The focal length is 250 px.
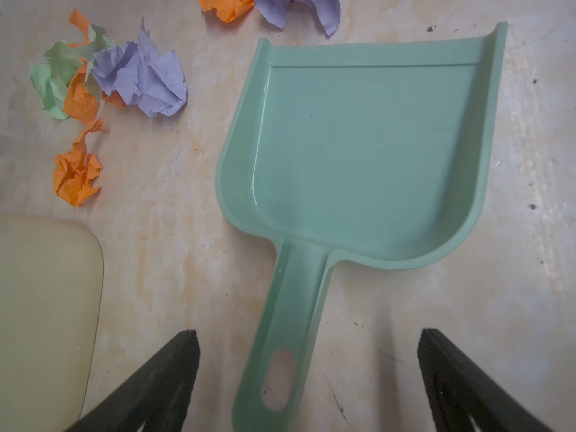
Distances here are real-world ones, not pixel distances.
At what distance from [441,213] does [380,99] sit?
0.072 metres

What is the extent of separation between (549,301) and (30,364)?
0.310 metres

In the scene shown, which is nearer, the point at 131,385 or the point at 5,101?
the point at 131,385

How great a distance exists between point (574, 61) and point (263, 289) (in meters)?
0.200

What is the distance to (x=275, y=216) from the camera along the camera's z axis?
0.169 m

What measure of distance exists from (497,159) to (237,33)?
0.663 feet

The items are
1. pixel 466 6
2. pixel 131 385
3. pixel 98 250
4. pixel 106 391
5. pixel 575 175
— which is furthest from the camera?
pixel 98 250

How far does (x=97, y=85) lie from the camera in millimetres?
235

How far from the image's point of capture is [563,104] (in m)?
0.110

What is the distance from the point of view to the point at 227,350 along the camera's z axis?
6.85 inches

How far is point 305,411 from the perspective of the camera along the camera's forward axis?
14.8cm

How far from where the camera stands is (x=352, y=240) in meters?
0.146

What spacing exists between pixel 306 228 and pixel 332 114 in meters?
0.071

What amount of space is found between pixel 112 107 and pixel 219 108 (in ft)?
0.450

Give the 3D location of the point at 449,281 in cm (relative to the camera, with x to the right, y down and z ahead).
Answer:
(8.2, 3.1, 12.4)

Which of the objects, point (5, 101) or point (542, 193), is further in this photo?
point (5, 101)

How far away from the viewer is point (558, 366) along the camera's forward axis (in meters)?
0.104

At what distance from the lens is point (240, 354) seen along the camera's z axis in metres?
0.170

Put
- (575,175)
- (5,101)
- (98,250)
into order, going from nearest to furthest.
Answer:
1. (575,175)
2. (98,250)
3. (5,101)

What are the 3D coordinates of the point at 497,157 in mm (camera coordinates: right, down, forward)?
(106, -27, 119)

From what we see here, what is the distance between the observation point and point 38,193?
0.299 meters

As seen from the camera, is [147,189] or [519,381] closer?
[519,381]

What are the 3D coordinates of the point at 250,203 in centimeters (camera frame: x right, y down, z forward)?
(-2.5, -0.9, 17.6)
